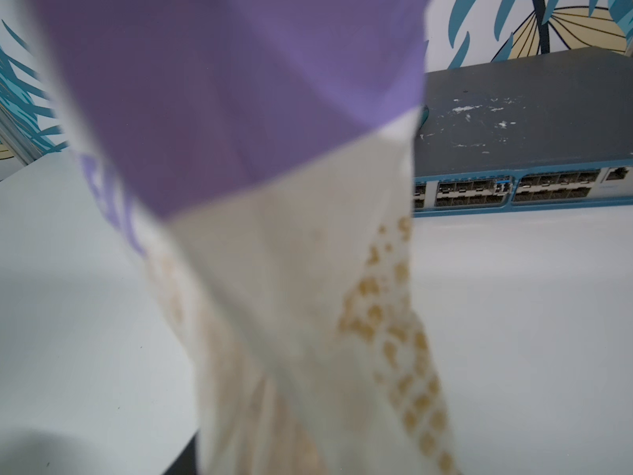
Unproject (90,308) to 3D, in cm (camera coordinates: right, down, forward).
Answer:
(-22.0, 6.4, 25.3)

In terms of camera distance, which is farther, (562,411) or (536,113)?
(536,113)

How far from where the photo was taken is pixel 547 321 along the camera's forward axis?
0.601 ft

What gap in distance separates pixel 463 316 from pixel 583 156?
0.170 metres

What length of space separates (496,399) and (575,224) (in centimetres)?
17.3

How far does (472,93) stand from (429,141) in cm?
14.1

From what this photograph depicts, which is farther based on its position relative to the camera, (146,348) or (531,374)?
(146,348)

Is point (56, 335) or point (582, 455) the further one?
point (56, 335)

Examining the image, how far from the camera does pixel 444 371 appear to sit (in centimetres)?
17.1

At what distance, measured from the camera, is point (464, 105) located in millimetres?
334

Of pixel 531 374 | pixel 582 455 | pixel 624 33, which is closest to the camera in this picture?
pixel 582 455

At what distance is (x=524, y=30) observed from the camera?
1.319 ft

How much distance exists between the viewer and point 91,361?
0.212 m

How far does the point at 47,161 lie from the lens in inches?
23.06

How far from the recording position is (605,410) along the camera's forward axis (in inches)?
5.79

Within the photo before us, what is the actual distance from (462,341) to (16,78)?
88.3cm

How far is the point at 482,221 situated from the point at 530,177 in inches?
1.96

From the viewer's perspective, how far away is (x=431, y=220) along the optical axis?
26.6 centimetres

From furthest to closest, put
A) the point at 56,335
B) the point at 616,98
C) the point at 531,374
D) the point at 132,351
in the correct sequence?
the point at 616,98, the point at 56,335, the point at 132,351, the point at 531,374

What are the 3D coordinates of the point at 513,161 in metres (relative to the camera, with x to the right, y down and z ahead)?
(0.172, -0.062, 0.238)

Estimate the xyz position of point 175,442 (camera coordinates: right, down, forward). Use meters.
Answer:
(-0.088, 0.118, 0.164)

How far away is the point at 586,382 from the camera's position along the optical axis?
157mm

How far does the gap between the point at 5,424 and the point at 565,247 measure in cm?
44.2
